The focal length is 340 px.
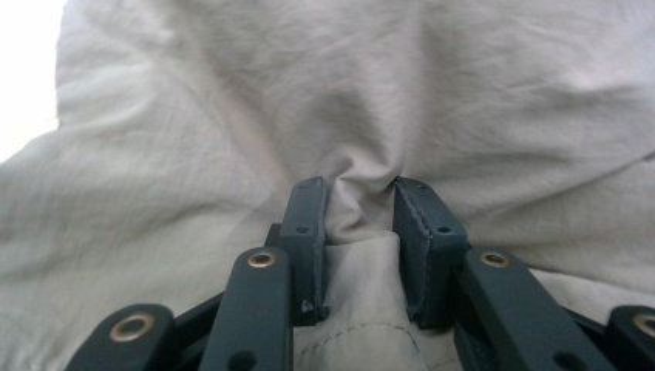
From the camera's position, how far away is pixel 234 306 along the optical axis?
0.203 ft

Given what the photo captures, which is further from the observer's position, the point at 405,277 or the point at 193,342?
the point at 405,277

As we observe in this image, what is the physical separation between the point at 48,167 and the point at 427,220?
0.108m

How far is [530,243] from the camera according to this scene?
102 mm

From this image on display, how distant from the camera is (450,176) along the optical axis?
108 mm

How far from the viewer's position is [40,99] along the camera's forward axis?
10.7 centimetres

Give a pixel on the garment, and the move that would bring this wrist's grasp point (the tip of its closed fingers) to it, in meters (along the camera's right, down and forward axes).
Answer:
(232, 116), offset (-0.043, -0.030, 0.003)

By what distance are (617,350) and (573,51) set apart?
3.53 inches

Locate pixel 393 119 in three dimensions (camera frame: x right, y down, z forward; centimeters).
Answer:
(2.1, -2.1, 10.5)

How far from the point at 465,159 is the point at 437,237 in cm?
3.9

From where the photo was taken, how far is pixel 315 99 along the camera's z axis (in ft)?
0.357

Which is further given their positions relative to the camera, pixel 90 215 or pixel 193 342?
pixel 90 215

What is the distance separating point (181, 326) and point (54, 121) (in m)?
0.086

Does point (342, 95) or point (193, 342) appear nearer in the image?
point (193, 342)

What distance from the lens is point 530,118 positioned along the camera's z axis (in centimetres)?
9.9

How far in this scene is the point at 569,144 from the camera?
0.326 ft

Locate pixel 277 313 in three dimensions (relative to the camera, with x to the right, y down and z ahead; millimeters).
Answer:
(-9, 23, 61)

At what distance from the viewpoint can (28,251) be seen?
0.096 m
